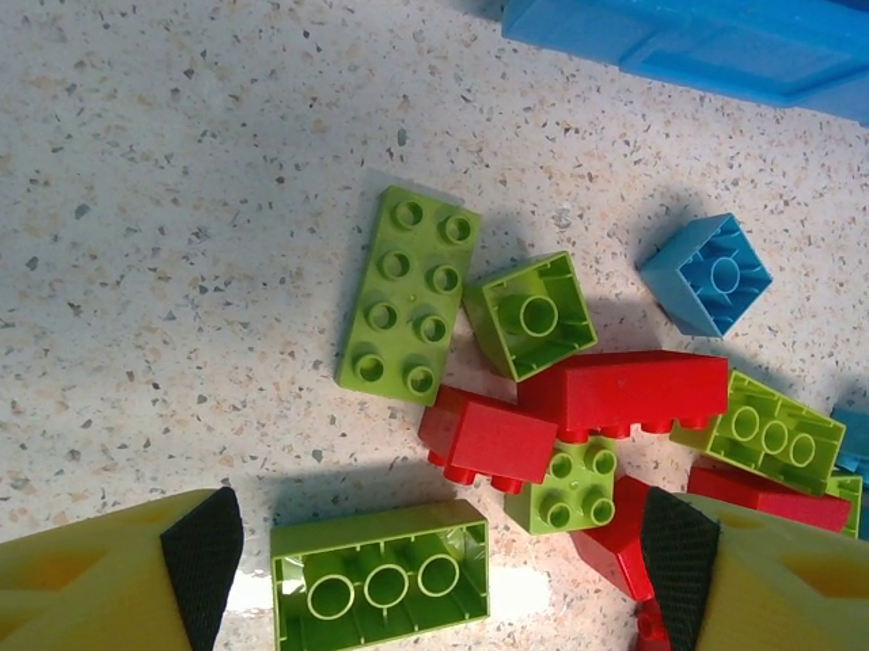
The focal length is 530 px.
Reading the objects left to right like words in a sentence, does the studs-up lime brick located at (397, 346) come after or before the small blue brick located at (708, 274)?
Before.
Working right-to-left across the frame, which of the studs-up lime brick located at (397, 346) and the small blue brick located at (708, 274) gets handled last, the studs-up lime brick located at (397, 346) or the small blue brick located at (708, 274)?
The studs-up lime brick.
